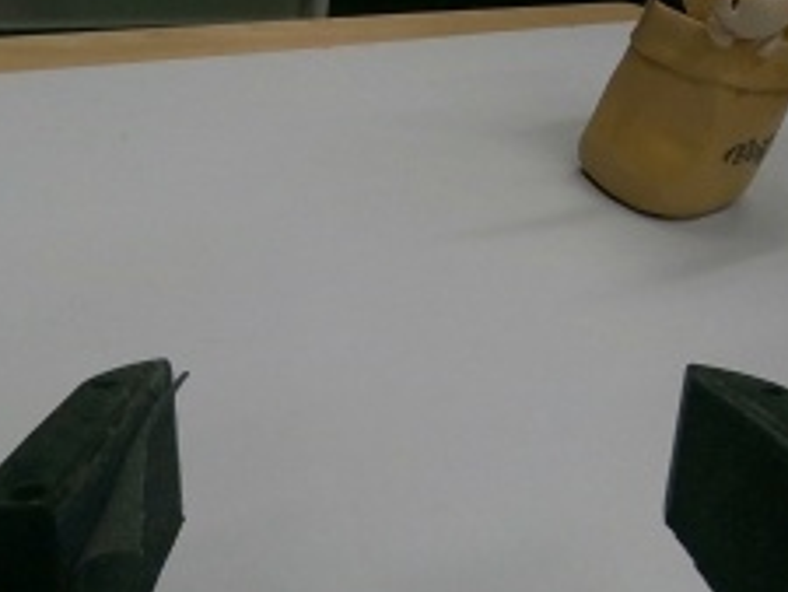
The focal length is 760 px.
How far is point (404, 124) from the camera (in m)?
0.375
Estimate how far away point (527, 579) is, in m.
0.189
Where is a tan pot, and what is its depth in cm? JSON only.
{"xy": [691, 106], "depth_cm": 30.6}
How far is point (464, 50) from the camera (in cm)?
46.7
